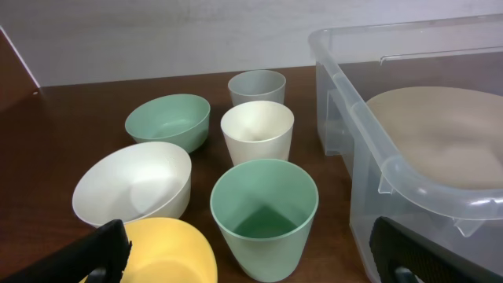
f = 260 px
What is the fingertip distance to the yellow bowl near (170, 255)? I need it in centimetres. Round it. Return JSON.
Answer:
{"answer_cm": 17}
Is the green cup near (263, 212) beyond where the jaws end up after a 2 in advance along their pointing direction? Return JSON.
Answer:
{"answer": true}
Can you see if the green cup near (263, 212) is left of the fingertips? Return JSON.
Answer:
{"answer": false}
